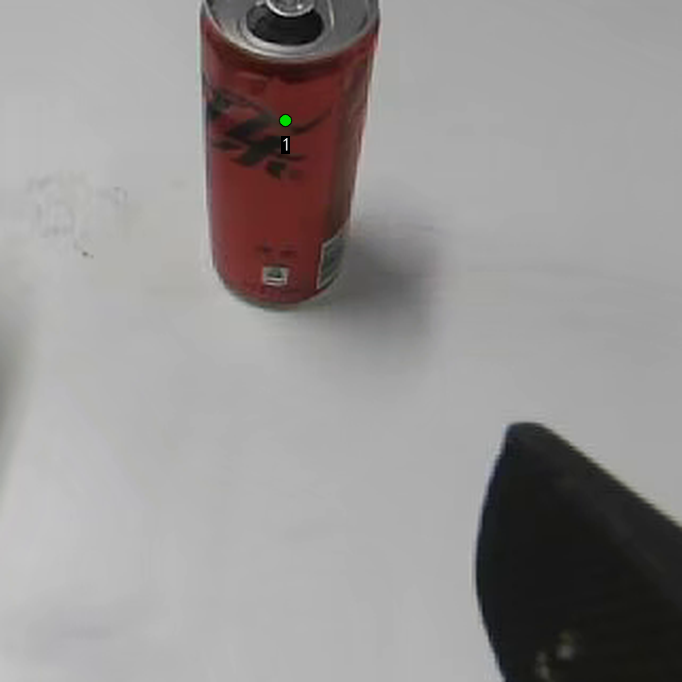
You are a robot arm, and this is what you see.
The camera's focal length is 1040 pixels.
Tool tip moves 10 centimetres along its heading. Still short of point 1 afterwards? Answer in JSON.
{"result": true}
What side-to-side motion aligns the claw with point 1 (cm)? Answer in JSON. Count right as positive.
{"right_cm": 3}
